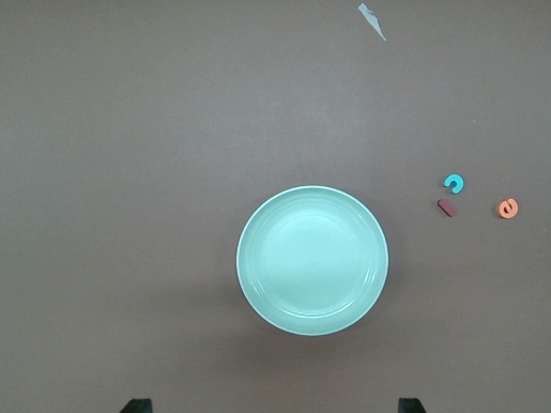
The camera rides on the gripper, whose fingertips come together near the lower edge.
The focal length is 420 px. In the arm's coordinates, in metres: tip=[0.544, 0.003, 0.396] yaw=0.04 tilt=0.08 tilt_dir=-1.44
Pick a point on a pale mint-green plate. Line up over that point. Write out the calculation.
Pale mint-green plate: at (312, 246)
Going straight down, the gripper lands at: (293, 247)
Gap right in the picture ≈ 0.027 m
Gap up in the picture ≈ 0.001 m
Picture right, in the arm's axes = (cos(yaw), sin(yaw)) = (cos(0.04), sin(0.04)) = (0.999, 0.040)
Picture up, in the arm's axes = (-sin(yaw), cos(yaw)) = (-0.040, 0.999)
Move = gap right · picture right + gap up · picture up = 0.027 · (0.999, 0.040) + 0.001 · (-0.040, 0.999) = (0.027, 0.002) m
Target = tip + move = (0.544, 0.003) + (0.027, 0.002) = (0.571, 0.005) m
Length of the move = √(0.027² + 0.002²) = 0.027 m
Already lined up (within 0.02 m)? 0.027 ≥ 0.02, so no
